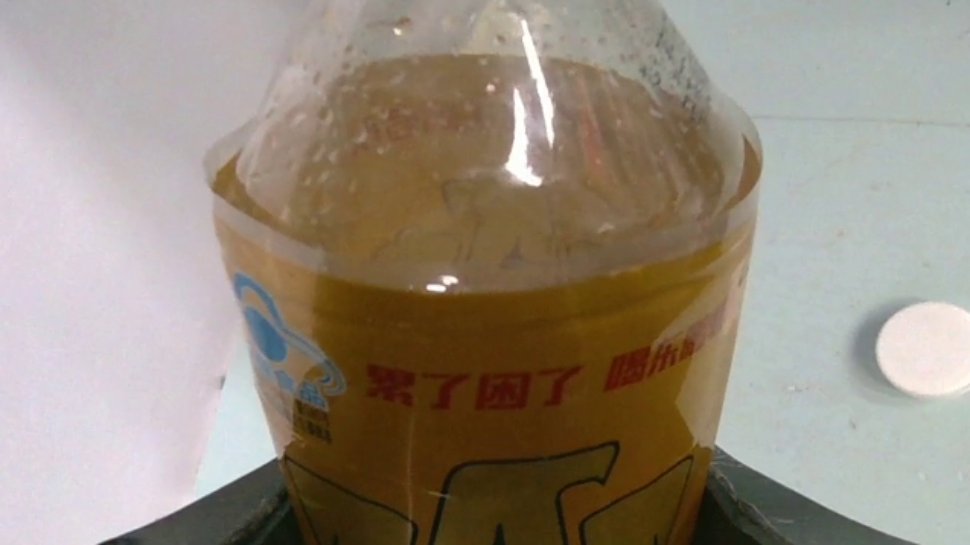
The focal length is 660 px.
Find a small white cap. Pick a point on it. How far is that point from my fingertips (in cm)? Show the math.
Where the fingertips would meet: pixel (512, 420), depth ≈ 14.9 cm
Small white cap: pixel (934, 341), depth ≈ 26.7 cm
Ahead = object depth − fingertip depth = 26.7 − 14.9 = 11.8 cm
Right of the fingertips ≈ 17.1 cm
Down from the fingertips ≈ -1.8 cm
Total distance = √(ahead² + right² + down²) = √(11.8² + 17.1² + (-1.8)²) = 20.9 cm
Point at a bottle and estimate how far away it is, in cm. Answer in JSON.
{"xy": [512, 539], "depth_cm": 7.9}
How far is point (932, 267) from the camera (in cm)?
27.4
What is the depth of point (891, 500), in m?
0.271
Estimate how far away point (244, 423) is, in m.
0.612
